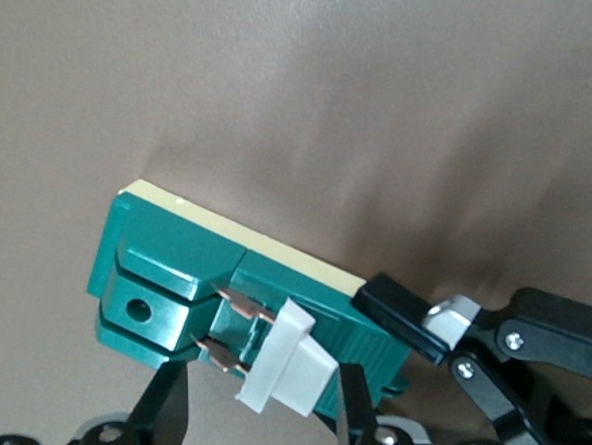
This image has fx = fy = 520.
[request] How far away does the point at (306, 249) sit from the point where this was shot (cm)?
[reply] Roughly 20.7 centimeters from the viewpoint.
[request] If you measured straight from the point at (306, 249) to the point at (308, 208) with a ruler, what would you get (cm)?
[reply] My estimate is 1.7 centimeters.
[request] What's the depth to the point at (422, 329) (cm)?
[reply] 17.6 centimeters, roughly.
[request] What's the straight distance from the point at (422, 329) over to the point at (512, 192) (cm)?
[reply] The distance is about 5.9 centimeters.
[request] Along the viewing direction, how far away is the point at (308, 208) (cm)?
[reply] Depth: 20.1 centimeters.
[request] How far away from the viewer does the point at (348, 338) sit (cm)?
[reply] Close to 18.3 centimeters.
[request] What distance is the point at (515, 211) from the camera at (cm)?
[reply] Estimated at 18.8 centimeters.
